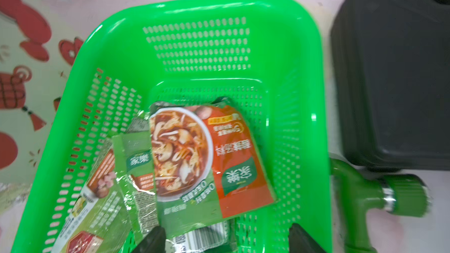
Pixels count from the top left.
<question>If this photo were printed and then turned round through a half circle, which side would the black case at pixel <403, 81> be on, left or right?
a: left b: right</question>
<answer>a</answer>
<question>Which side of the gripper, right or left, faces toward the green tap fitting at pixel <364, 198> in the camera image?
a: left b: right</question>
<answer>b</answer>
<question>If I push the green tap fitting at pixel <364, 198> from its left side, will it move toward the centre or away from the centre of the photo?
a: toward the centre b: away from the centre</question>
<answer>b</answer>
